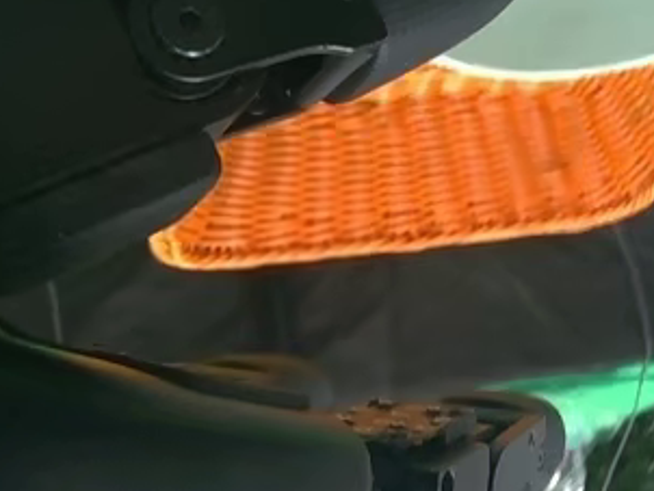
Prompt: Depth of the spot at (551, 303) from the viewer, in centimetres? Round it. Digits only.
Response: 105

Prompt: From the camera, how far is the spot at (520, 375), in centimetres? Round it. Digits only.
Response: 100

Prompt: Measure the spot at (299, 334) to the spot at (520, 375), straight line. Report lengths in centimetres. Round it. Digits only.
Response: 27

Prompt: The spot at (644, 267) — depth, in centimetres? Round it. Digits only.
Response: 110

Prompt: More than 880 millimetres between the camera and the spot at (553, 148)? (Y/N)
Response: N

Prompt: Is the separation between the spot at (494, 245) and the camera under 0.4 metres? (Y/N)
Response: N

